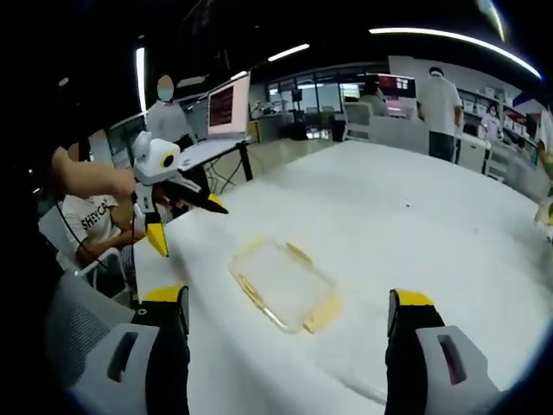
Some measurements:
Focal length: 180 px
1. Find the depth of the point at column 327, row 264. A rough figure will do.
1 ft.
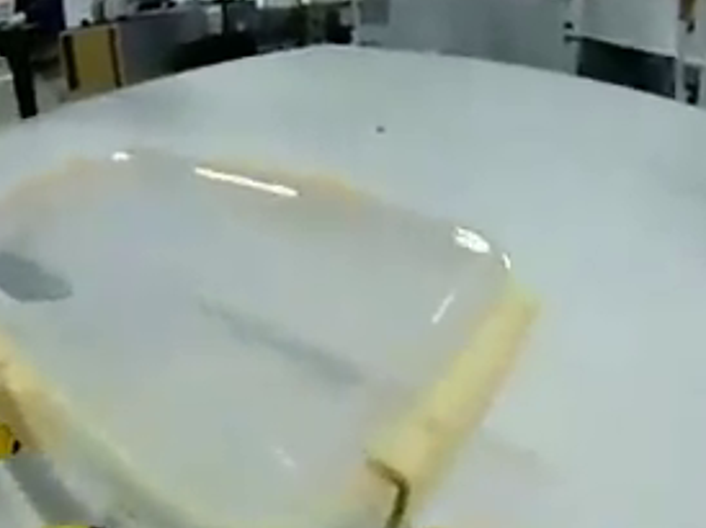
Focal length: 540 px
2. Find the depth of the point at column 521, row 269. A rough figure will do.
1 ft.
